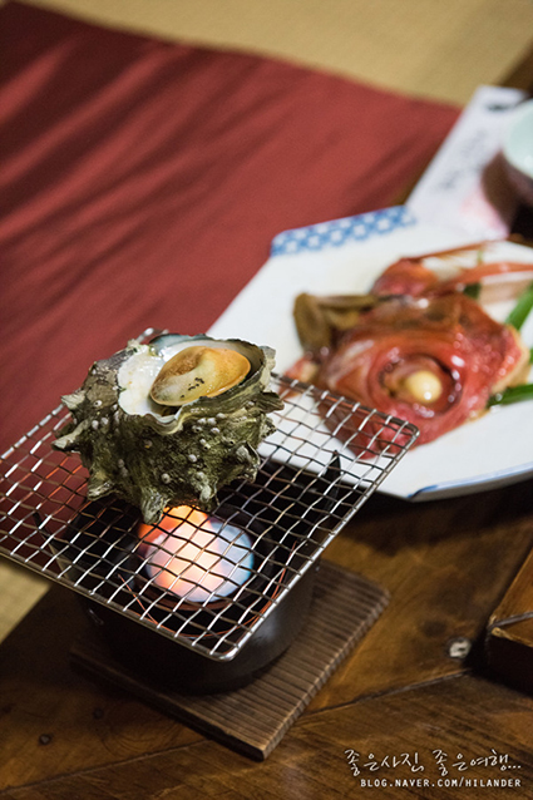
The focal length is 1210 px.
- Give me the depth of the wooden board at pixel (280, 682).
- In this image, the depth of the wooden board at pixel (280, 682) is roughly 50.5 cm.
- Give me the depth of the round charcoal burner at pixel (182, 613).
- In this image, the depth of the round charcoal burner at pixel (182, 613) is roughly 46.4 cm.
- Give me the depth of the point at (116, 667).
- In this image, the depth of the point at (116, 667) is roughly 51.5 cm.
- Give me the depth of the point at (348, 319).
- In this image, the depth of the point at (348, 319) is roughly 62.0 cm.
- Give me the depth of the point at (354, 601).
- In this image, the depth of the point at (354, 601) is roughly 53.5 cm.
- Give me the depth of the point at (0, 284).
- In this image, the depth of the point at (0, 284) is roughly 70.9 cm.
